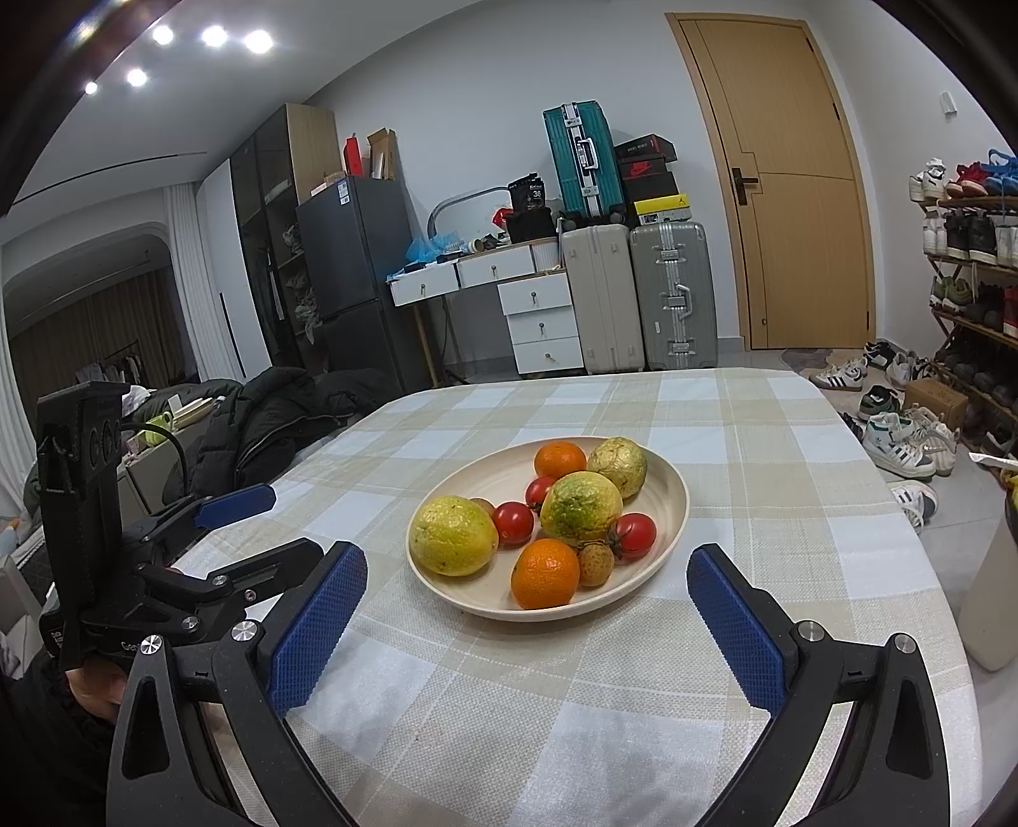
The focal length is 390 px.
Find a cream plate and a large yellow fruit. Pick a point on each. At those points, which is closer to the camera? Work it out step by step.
Cream plate: at (669, 509), depth ≈ 25.4 cm
Large yellow fruit: at (453, 536), depth ≈ 22.4 cm
Comparison: 22.4 < 25.4
Answer: large yellow fruit
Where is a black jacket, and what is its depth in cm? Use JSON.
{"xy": [274, 414], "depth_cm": 76.9}
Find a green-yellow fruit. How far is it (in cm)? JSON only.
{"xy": [581, 507], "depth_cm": 22.5}
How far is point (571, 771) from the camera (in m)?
0.117
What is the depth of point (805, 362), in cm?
220.6
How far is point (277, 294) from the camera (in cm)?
275.6
